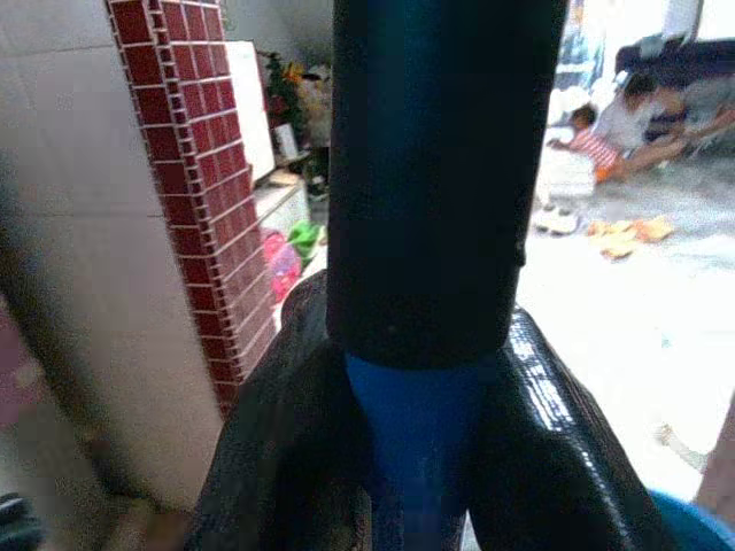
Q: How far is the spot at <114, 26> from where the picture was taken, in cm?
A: 60.5 cm.
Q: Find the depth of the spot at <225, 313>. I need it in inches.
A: 30.4 in.
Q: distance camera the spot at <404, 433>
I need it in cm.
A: 6.1 cm.
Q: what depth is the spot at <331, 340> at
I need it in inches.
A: 2.5 in.
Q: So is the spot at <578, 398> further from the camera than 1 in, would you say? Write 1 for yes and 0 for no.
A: 1
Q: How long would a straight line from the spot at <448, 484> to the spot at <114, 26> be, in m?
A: 0.722 m.
